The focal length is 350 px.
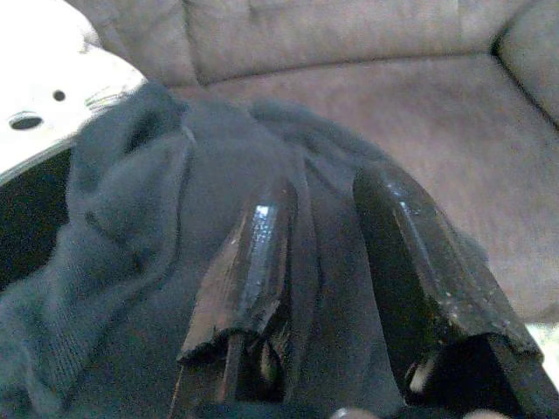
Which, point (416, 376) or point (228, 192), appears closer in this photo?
point (416, 376)

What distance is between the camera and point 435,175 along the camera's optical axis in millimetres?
544

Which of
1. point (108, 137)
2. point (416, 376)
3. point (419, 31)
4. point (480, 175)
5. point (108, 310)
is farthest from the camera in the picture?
point (419, 31)

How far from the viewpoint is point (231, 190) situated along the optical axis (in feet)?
0.409

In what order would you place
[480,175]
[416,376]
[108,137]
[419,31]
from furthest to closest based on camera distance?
[419,31] → [480,175] → [108,137] → [416,376]

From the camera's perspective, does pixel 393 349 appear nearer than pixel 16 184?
Yes

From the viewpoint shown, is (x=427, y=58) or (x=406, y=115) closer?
(x=406, y=115)

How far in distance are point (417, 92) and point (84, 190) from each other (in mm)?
673

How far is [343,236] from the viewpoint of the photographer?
10.5 centimetres

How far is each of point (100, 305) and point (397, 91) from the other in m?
0.701

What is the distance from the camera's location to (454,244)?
0.210 ft

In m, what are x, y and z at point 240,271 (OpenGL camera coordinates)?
(-0.007, -0.012, -0.063)

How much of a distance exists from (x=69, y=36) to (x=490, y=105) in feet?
2.357

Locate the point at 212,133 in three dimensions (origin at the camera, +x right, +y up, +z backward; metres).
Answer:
(-0.028, 0.030, -0.149)

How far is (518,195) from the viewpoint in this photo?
526mm

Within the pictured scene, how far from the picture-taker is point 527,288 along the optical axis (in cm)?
52.1

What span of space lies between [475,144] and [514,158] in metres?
0.062

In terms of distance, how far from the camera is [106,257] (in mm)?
103

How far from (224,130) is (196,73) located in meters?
0.709

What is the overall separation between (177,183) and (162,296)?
0.043 metres

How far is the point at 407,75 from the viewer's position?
0.726m

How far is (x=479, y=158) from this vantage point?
565 millimetres

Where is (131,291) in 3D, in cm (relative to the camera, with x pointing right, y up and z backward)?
(-4.1, -2.4, -9.8)
